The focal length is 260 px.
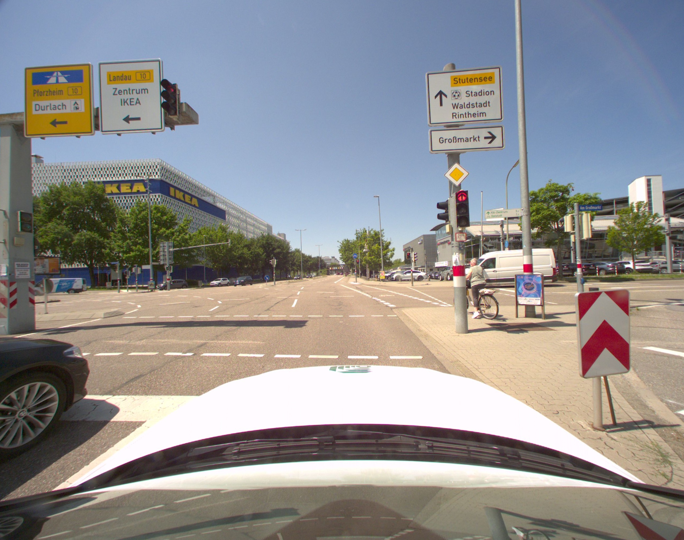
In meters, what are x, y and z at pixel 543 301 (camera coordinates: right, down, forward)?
(8.08, 1.34, 10.52)

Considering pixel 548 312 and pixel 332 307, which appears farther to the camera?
pixel 332 307

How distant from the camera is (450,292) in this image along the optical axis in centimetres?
1533

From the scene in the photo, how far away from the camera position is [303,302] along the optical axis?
12.4 meters

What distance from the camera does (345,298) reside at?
13971mm

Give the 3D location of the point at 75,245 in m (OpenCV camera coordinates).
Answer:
(-43.67, -3.65, 41.27)

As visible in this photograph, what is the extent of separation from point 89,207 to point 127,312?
50.9 metres

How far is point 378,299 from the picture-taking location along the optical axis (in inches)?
504

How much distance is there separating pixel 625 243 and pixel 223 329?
115ft

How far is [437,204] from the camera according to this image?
637cm

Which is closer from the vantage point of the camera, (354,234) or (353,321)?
(353,321)

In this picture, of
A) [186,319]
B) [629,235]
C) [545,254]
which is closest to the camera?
[186,319]

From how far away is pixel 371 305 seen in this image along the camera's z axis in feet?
35.8

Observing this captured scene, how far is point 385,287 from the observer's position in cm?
2280

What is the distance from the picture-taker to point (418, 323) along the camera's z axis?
7098mm

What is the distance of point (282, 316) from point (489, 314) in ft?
20.8

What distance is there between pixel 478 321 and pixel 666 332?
358 centimetres

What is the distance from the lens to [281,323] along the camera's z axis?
7443 millimetres

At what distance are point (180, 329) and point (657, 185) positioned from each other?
11851 cm

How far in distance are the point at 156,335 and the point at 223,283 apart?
45190 millimetres

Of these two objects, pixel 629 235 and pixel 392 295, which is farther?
pixel 629 235

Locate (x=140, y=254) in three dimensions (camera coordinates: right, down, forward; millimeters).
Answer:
(-33354, -2252, 41336)

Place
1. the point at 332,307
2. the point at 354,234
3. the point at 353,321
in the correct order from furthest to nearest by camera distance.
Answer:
the point at 354,234 > the point at 332,307 > the point at 353,321
